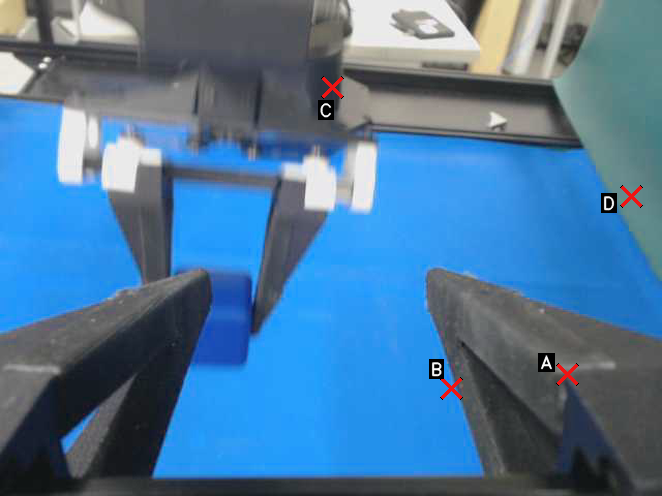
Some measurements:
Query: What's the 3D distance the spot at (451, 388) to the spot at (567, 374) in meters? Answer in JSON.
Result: {"estimate_m": 0.428}
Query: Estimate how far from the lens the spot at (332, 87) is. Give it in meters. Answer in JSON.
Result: {"estimate_m": 0.759}
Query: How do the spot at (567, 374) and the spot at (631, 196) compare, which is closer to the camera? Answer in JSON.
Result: {"estimate": "spot at (567, 374)"}
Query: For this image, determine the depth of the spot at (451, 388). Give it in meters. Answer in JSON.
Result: {"estimate_m": 0.505}
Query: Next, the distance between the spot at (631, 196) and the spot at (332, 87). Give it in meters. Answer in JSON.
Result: {"estimate_m": 0.340}
